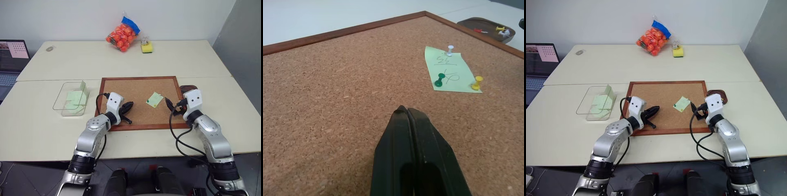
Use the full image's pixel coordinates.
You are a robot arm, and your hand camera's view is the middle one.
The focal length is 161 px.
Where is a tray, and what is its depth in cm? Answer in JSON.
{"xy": [474, 22], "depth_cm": 30.4}
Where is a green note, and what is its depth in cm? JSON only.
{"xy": [452, 74], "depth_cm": 18.1}
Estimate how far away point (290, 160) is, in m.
0.101
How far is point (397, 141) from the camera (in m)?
0.065
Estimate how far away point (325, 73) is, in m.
0.164
